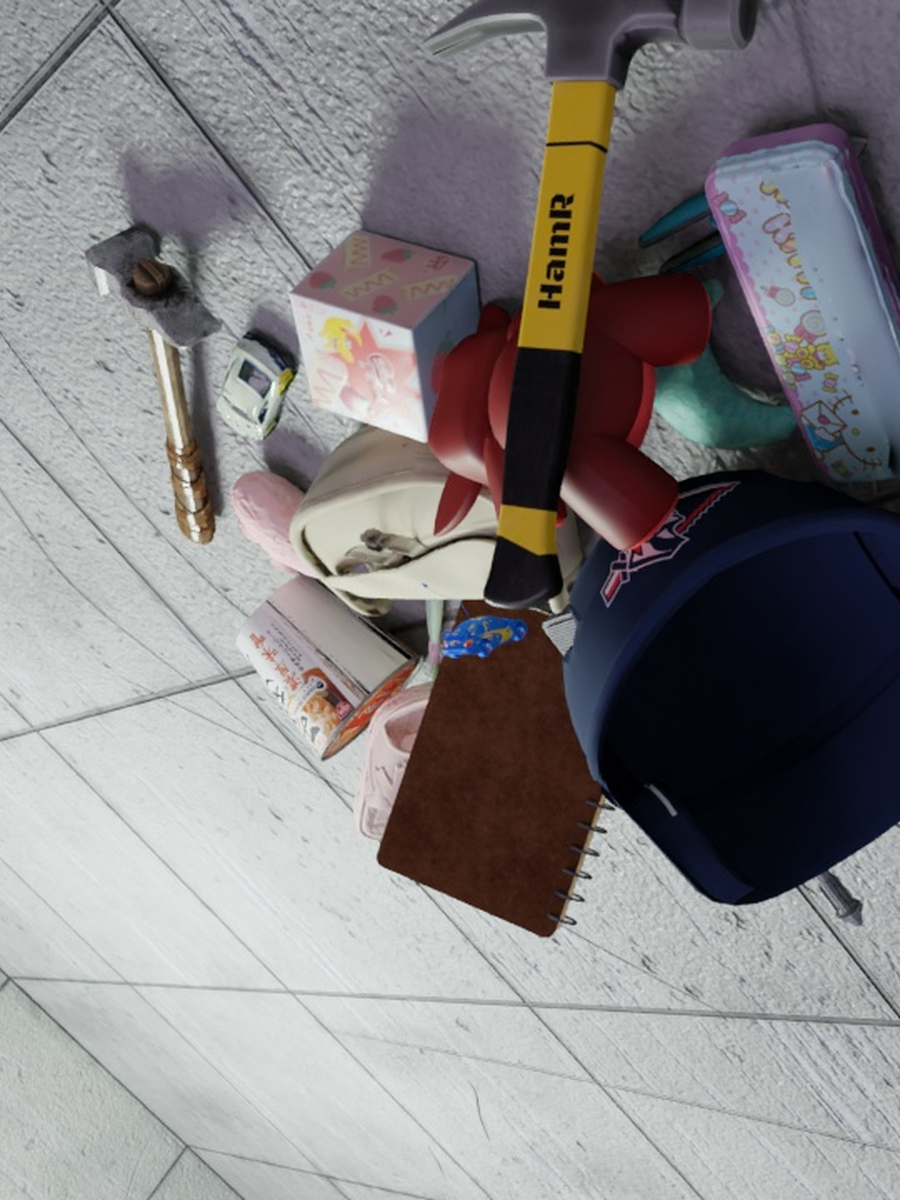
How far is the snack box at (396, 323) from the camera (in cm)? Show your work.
Endpoints: (406, 241), (348, 418)
True span ≈ 12.0 cm
Apparent span = √((406 - 348)² + (418 - 241)²) = 186 px
Focal length ≈ 1530 px
Depth = focal length × true span / apparent span = 1530 × 12.0 / 186 = 98.7 cm
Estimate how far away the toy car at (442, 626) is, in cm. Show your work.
Endpoints: (427, 633), (526, 628)
True span ≈ 7.0 cm
Apparent span = √((526 - 427)² + (633 - 628)²) = 99 px
Depth = focal length × true span / apparent span = 1530 × 7.0 / 99 = 108.2 cm
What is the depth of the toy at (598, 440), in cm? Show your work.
Endpoints: (442, 359), (697, 359)
True span ≈ 14.7 cm
Apparent span = 697 - 442 = 255 px
Depth = focal length × true span / apparent span = 1530 × 14.7 / 255 = 88.2 cm
